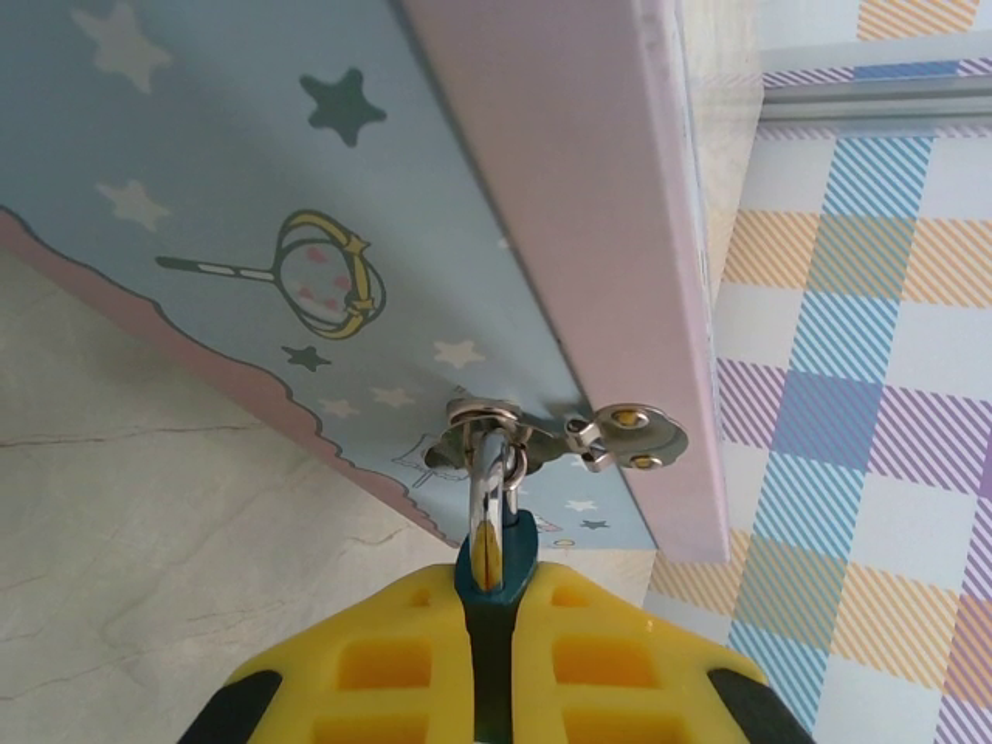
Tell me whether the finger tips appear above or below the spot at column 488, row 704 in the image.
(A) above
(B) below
A

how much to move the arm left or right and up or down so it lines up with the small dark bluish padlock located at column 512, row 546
0.3 centimeters right, 1.5 centimeters up

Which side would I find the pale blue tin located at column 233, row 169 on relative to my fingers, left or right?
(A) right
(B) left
B

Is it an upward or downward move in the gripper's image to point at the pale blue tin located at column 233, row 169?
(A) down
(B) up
B

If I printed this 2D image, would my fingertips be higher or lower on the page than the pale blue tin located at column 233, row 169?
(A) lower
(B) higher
A

